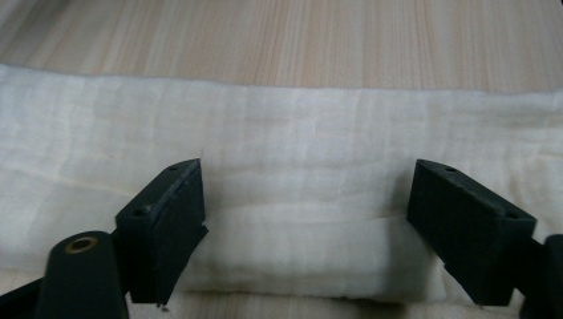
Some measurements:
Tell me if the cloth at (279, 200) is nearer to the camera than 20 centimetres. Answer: yes
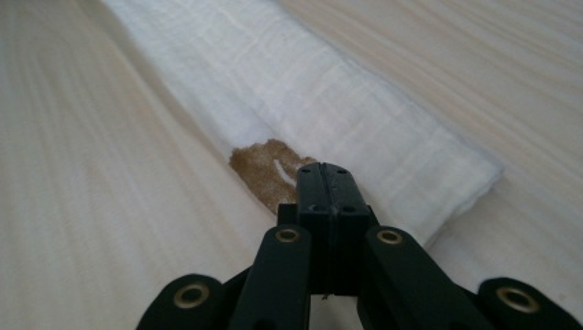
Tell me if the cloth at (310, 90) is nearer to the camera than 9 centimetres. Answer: no
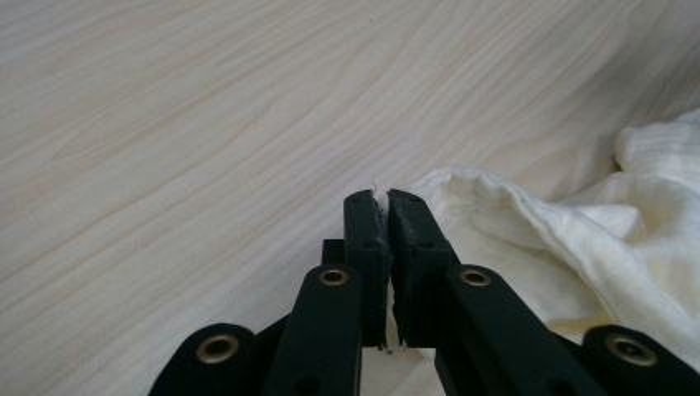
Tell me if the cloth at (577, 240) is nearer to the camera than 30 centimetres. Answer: yes
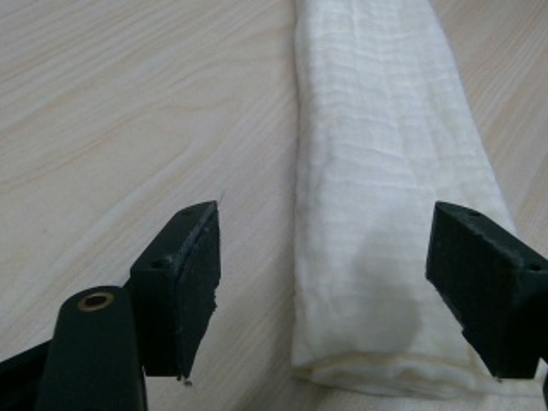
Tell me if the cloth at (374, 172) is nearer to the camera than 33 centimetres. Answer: yes
